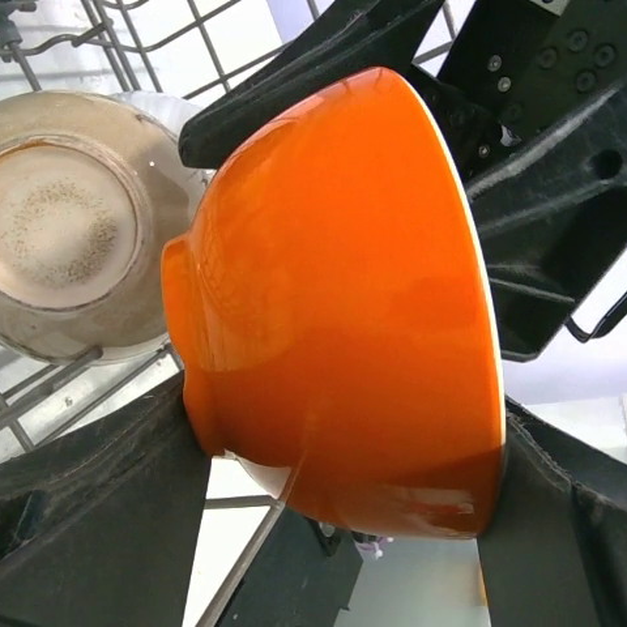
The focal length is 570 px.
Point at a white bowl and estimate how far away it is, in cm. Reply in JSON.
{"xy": [59, 196], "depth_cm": 18.7}
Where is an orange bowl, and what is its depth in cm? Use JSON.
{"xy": [324, 281], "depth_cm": 9.9}
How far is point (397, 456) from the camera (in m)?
0.101
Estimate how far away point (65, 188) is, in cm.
18.8
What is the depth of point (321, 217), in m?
0.101
